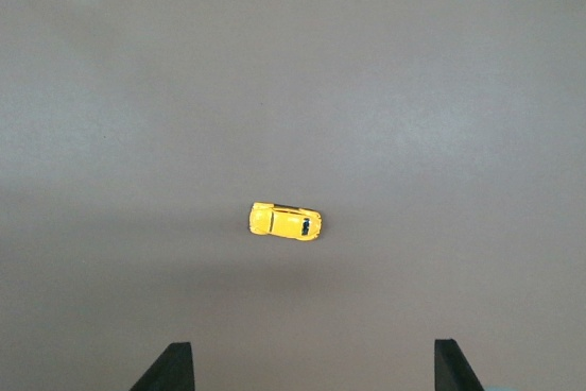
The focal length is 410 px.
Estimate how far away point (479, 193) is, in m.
0.608
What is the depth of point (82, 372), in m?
0.644
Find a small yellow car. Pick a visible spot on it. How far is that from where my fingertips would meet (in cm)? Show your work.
Where the fingertips would meet: at (315, 346), depth ≈ 16.4 cm
Small yellow car: at (270, 219), depth ≈ 58.2 cm
Forward = object depth - fingertip depth = 58.2 - 16.4 = 41.8 cm
Right of the fingertips ≈ -9.1 cm
Down from the fingertips ≈ -2.8 cm
Distance = √(forward² + right² + down²) = √(41.8² + (-9.1)² + (-2.8)²) = 42.9 cm
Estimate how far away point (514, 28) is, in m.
0.589
